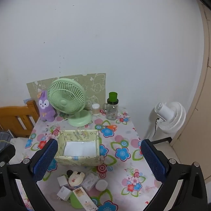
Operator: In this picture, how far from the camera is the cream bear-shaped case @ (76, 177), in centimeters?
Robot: 32.4 cm
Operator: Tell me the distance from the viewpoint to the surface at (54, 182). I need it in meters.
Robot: 0.305 m
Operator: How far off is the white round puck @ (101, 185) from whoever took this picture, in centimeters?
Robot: 31.2 cm
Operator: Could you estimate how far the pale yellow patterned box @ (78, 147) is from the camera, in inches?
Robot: 18.8 in
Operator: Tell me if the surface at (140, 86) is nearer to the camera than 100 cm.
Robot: yes
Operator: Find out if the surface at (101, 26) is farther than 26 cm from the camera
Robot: yes
